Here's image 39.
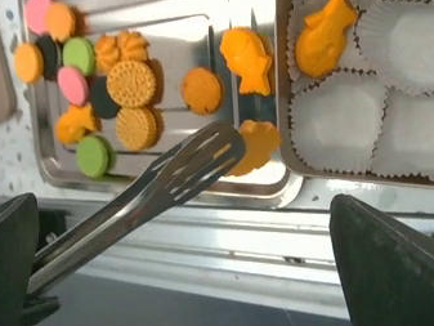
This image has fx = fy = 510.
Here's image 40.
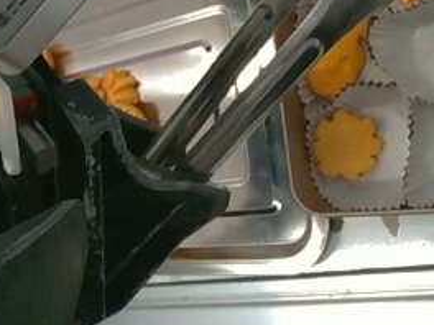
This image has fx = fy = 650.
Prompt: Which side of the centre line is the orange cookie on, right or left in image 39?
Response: Left

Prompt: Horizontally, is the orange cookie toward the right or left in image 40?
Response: Right

